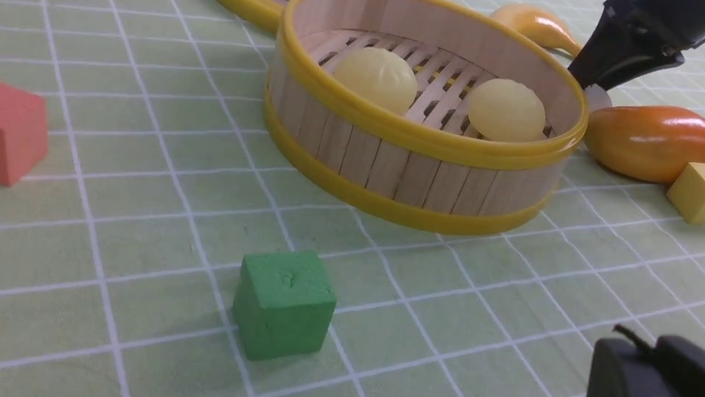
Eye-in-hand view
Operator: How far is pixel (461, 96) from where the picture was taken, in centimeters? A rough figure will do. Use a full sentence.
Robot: Pixel (461, 96) sits 50 cm from the camera.
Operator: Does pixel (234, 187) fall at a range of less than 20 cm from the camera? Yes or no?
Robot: no
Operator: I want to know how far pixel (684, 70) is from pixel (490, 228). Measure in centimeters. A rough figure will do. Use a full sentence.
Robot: The distance separating pixel (684, 70) and pixel (490, 228) is roughly 51 cm.
